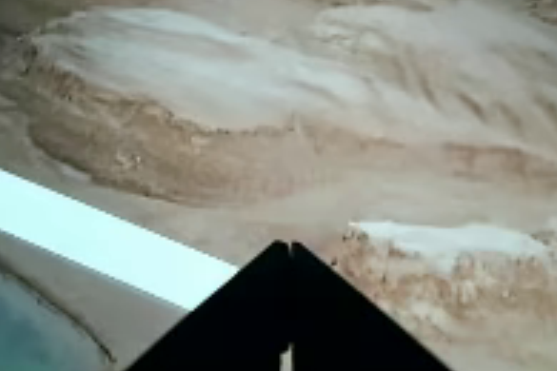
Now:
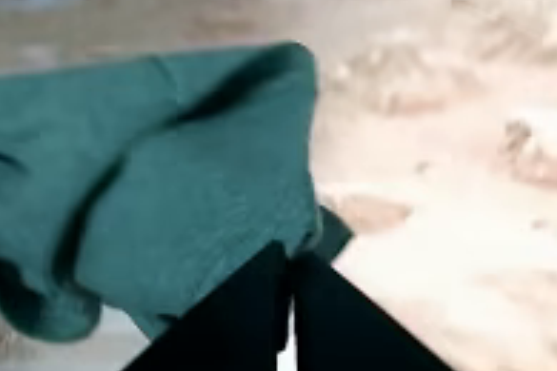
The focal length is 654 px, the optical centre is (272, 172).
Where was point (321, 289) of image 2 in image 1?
on the gripper
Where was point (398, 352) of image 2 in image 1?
on the gripper
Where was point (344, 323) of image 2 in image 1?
on the gripper
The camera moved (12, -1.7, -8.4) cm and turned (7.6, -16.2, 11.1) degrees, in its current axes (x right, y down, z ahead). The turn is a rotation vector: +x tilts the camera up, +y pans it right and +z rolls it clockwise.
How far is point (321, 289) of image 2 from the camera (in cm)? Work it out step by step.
Same point in image 1: it moves with the camera, so can't triangulate
Depth by eye ≈ 13.3 cm
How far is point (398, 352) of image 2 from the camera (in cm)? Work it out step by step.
Same point in image 1: it moves with the camera, so can't triangulate
Depth by eye ≈ 10.8 cm
